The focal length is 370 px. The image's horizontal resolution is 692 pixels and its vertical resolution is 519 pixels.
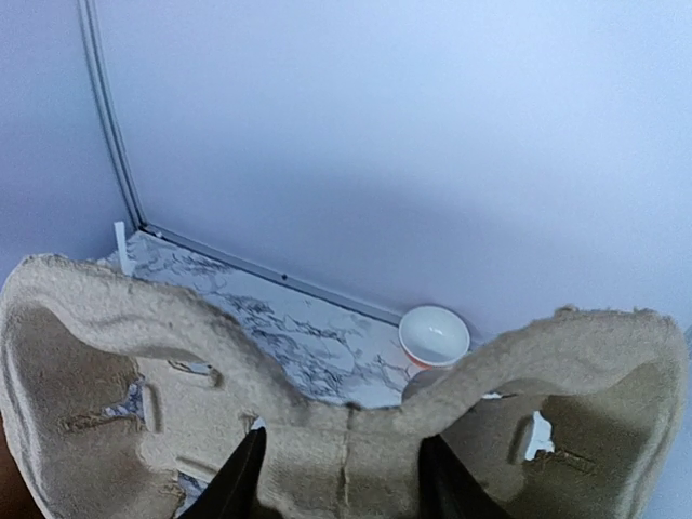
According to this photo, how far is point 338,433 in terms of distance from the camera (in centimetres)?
6.1

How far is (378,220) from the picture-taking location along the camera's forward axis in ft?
1.881

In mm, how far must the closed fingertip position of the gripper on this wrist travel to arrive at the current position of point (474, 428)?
38

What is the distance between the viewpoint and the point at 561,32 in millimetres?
307

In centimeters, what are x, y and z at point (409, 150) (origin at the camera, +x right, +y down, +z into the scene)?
(9.7, -14.2, 48.2)

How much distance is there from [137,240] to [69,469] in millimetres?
825

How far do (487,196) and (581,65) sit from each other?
0.215 meters

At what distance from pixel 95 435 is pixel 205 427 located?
0.042 m

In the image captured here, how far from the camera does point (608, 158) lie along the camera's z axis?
0.362m

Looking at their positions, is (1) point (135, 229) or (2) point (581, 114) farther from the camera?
(1) point (135, 229)

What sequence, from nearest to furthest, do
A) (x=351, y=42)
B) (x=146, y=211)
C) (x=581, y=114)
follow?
(x=581, y=114) < (x=351, y=42) < (x=146, y=211)

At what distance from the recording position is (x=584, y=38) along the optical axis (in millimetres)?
298

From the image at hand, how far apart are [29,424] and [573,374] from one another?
14.5cm

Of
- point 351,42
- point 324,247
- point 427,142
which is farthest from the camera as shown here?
point 324,247

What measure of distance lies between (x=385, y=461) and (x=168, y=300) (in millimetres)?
47

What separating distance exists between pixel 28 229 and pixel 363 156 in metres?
0.678

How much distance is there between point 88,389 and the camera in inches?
3.85

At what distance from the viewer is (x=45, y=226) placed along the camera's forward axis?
0.623m

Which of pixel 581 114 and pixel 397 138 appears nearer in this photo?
pixel 581 114

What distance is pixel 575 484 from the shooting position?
93 mm

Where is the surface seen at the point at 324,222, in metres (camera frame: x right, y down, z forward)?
(-0.021, -0.057, 0.624)

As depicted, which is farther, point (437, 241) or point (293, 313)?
point (293, 313)

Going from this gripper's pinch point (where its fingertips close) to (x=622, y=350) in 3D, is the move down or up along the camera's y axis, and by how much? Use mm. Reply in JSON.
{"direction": "up", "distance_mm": 31}

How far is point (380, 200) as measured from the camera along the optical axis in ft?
1.809

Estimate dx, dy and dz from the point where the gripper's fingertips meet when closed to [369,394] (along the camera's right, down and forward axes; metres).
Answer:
(0.049, 0.162, 0.460)

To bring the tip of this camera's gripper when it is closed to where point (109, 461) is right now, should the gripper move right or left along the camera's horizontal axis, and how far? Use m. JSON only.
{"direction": "left", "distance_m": 0.080}

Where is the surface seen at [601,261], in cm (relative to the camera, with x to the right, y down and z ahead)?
(37.7, 0.7, 44.1)
